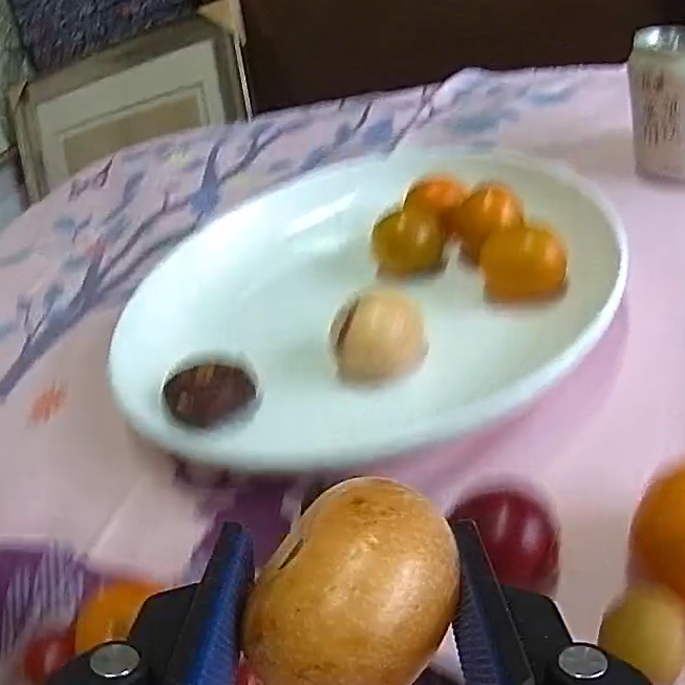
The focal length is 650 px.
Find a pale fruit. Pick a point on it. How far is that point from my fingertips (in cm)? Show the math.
Where the fingertips would meet: pixel (357, 555), depth ≈ 12.9 cm
Pale fruit: pixel (380, 334), depth ≈ 27.1 cm
Ahead = object depth − fingertip depth = 27.1 − 12.9 = 14.2 cm
Right of the fingertips ≈ 1.1 cm
Down from the fingertips ≈ -5.5 cm
Distance = √(ahead² + right² + down²) = √(14.2² + 1.1² + (-5.5)²) = 15.3 cm
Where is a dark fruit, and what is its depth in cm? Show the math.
Position in the image: (209, 388)
Opposite edges: (169, 411), (248, 373)
Apparent span = √((248 − 169)² + (411 − 373)²) = 88 px
Physical span ≈ 3.8 cm
Depth = focal length × physical span ÷ apparent span = 650 × 3.8 ÷ 88 = 28.1 cm
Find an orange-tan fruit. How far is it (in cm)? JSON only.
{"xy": [354, 596], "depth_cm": 9.4}
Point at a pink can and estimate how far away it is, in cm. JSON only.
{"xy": [676, 103], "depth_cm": 32.3}
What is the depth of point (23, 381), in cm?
38.5
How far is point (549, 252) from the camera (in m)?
0.28
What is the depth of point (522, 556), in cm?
18.0
